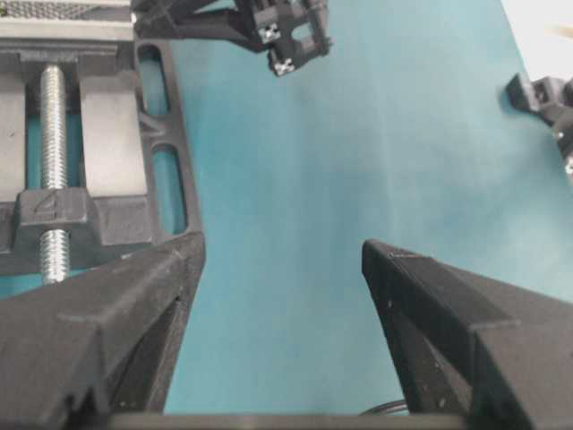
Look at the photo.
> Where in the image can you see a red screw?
Red screw not found
> Does pixel x=542, y=361 lie farther from the camera than the vise screw? Write 1 for yes and 0 for no.
0
